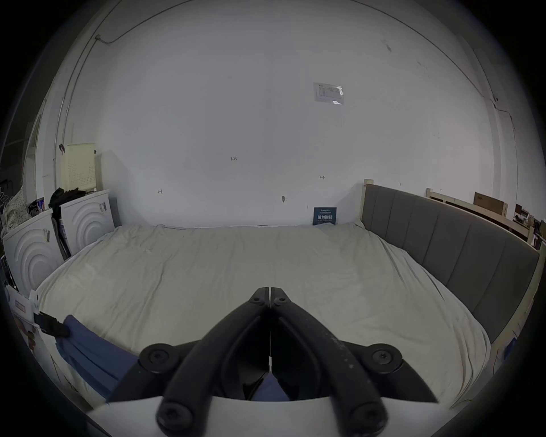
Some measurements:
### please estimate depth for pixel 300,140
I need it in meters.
1.011

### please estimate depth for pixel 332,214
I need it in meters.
1.162

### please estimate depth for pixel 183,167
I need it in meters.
1.043

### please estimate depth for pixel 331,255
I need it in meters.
0.685

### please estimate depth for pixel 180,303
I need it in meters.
0.401

